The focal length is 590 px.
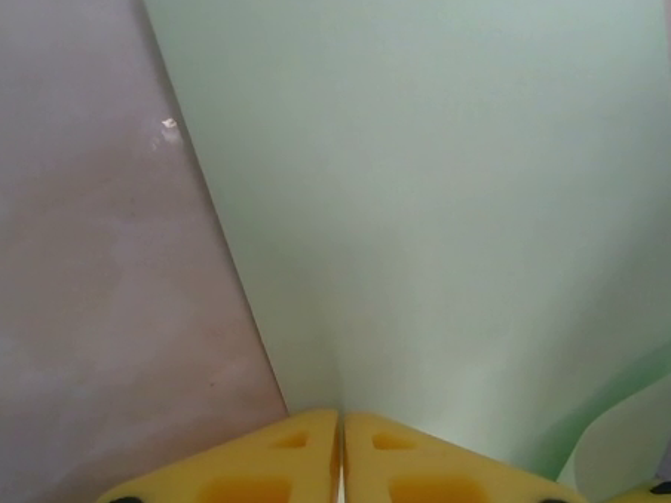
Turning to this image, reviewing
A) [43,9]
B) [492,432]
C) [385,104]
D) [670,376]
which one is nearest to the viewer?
[43,9]

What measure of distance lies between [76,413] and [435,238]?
0.191ft

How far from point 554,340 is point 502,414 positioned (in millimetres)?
18

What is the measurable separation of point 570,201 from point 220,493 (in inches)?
3.07

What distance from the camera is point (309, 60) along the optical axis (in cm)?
7.9

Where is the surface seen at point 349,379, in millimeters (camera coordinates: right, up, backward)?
(2, -20, -94)

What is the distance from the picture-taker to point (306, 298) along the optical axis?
0.287ft

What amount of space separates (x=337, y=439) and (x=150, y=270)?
0.036 meters

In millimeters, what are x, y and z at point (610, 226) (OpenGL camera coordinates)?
(54, 5, -114)

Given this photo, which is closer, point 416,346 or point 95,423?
point 95,423

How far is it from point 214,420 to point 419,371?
3.6cm

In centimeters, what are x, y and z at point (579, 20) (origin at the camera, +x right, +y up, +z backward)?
(4.3, 4.0, -10.0)

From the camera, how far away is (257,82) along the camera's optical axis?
3.01 inches

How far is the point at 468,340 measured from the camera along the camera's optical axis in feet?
0.343

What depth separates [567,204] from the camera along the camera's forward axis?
10.7 cm

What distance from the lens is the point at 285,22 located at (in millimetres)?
76

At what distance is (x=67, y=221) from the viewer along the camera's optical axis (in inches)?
2.76

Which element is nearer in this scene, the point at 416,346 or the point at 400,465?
the point at 400,465

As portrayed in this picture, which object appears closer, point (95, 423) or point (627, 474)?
point (95, 423)

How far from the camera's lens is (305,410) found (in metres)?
0.092

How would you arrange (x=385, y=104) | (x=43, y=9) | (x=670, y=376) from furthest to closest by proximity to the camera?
(x=670, y=376), (x=385, y=104), (x=43, y=9)

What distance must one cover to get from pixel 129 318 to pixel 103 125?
0.025 metres

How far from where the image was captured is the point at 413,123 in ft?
0.291
